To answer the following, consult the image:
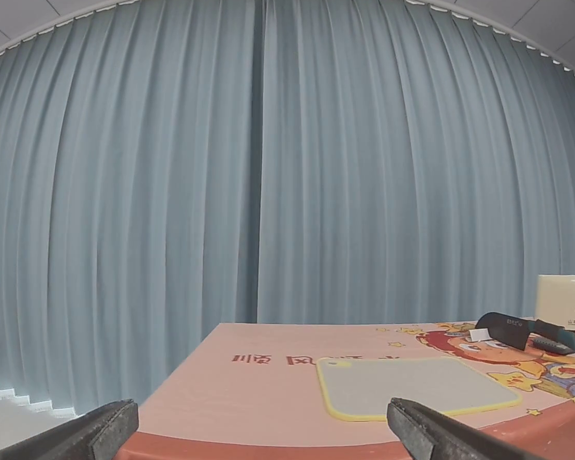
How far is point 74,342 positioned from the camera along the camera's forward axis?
3.641 feet

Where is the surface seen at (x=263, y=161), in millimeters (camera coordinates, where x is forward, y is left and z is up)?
(1293, 111, 329)

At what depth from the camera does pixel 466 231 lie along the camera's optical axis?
1373 millimetres

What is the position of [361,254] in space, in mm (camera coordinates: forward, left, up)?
(1302, -360, -112)

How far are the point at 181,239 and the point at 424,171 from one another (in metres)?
1.30

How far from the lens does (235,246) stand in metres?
1.22

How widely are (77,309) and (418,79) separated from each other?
235.4cm

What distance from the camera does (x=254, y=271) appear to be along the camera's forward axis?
1237 millimetres

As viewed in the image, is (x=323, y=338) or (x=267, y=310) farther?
(x=267, y=310)

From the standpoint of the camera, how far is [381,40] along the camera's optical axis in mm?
1534

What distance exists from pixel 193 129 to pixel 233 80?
14.26 inches

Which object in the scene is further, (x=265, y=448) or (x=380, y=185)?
(x=380, y=185)

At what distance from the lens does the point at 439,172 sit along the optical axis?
4.598 ft

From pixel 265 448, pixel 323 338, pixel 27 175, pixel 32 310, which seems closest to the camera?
pixel 265 448

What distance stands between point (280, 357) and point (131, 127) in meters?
1.45

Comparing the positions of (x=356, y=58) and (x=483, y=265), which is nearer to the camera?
(x=483, y=265)

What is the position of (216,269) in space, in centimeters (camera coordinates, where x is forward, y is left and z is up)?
(122.0, 32.9, -18.2)

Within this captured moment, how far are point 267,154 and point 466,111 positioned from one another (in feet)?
4.14

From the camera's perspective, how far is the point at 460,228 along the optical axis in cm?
137.2

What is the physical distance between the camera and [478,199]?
55.10 inches

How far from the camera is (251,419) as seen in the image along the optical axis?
0.754 ft

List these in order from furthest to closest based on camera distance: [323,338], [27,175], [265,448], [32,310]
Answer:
[27,175]
[32,310]
[323,338]
[265,448]

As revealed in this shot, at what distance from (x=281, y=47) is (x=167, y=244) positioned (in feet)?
4.24
